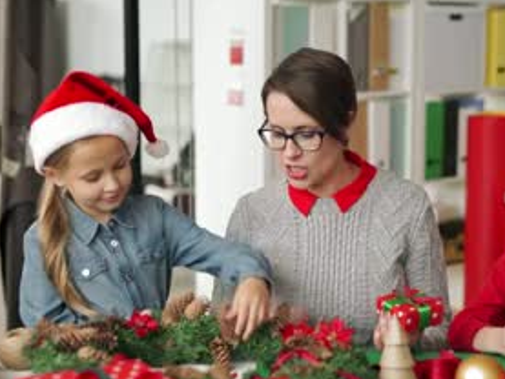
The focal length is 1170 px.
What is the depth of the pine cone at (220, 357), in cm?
183.0
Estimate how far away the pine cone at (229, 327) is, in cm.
186.8
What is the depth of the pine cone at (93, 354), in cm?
164.5
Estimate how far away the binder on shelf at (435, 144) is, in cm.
565.2
